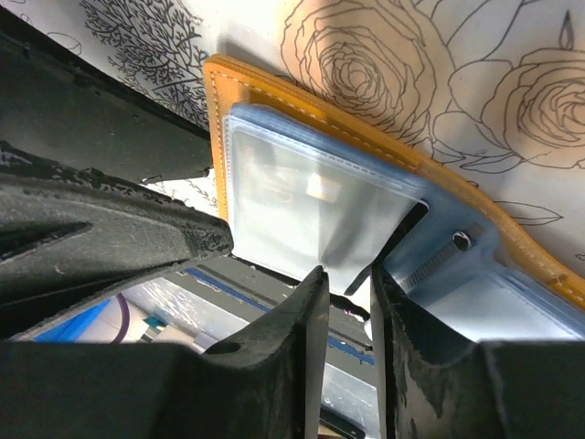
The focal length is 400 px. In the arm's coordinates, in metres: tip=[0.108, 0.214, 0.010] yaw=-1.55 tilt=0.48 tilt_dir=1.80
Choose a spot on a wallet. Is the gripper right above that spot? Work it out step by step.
Wallet: pixel (337, 201)
Going straight down, the gripper lands at: (349, 272)
Gap right in the image ≈ -0.001 m
Gap up in the image ≈ 0.045 m
Image right, in the arm's axes = (cos(yaw), sin(yaw)) = (cos(-1.55), sin(-1.55)) = (0.021, -1.000)
Image up, in the arm's axes = (-sin(yaw), cos(yaw)) = (1.000, 0.021)
Move = gap right × image right + gap up × image up = -0.001 × (0.021, -1.000) + 0.045 × (1.000, 0.021) = (0.045, 0.002) m
New position = tip + move = (0.108, 0.214) + (0.045, 0.002) = (0.153, 0.216) m
Distance to move = √(0.045² + 0.002²) = 0.045 m
Lined up (within 0.02 m)? 0.045 ≥ 0.02, so no
